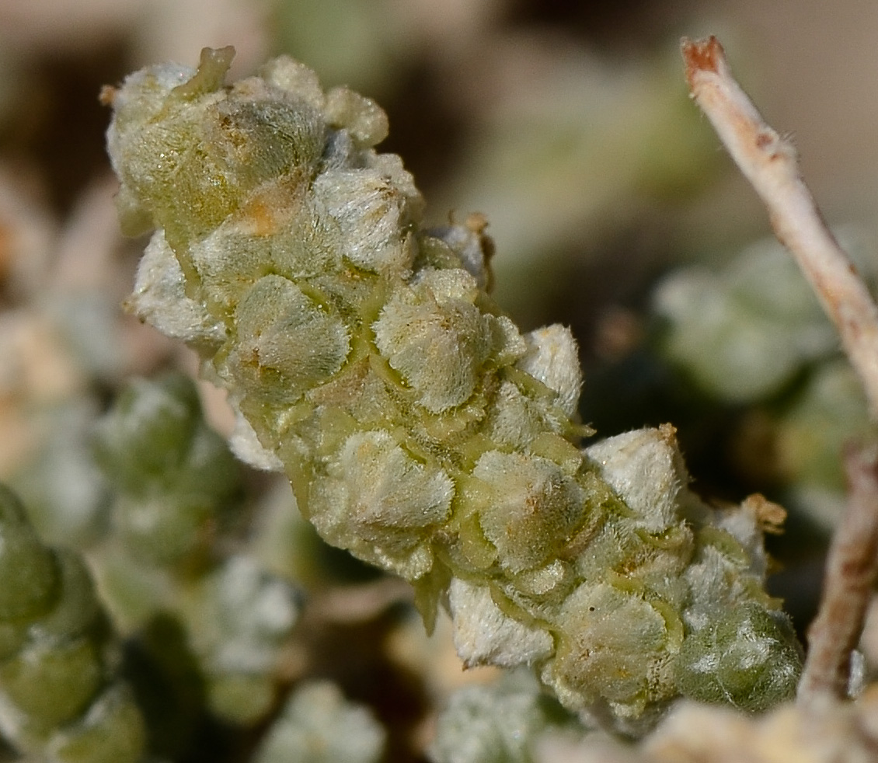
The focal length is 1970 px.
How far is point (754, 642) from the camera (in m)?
0.037
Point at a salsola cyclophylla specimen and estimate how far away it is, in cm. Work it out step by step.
Position in the image: (427, 401)
Opposite edges: (122, 90), (743, 707)
Size in the image = √((743 − 122)² + (707 − 90)²) = 875 px
True size ≈ 1.6 cm
Distance = focal length × true size / size in the image = 1970 × 1.6 / 875 = 3.6 cm
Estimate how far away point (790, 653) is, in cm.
3.7
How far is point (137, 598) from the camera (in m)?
0.049
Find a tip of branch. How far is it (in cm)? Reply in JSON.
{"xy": [702, 56], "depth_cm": 3.8}
